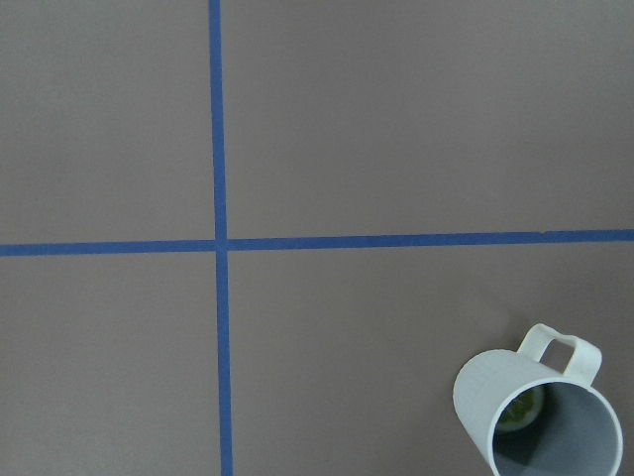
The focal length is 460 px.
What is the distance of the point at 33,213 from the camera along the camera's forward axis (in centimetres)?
38.4

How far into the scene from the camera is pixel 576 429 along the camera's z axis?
330 millimetres

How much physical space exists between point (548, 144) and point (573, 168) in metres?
0.03

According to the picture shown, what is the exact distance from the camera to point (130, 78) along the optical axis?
14.91 inches

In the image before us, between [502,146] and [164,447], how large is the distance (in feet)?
1.21

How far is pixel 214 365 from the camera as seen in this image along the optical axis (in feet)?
1.24

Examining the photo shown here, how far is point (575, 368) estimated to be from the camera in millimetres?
310

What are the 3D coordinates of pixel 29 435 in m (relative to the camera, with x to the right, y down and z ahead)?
(-0.243, 0.165, 0.386)

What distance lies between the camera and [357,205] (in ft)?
1.22

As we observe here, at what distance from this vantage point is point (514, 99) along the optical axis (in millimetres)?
365

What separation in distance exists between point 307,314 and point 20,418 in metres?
0.26

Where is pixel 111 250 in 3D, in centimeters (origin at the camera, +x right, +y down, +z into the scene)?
(-17.0, 0.8, 38.1)

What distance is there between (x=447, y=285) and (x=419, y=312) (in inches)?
1.24

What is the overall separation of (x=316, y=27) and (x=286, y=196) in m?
0.14

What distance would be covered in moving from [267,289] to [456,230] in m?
0.16

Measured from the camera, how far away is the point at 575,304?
0.37 m

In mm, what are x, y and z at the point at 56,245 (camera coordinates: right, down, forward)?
(-217, 4, 383)

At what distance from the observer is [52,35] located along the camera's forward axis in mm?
381
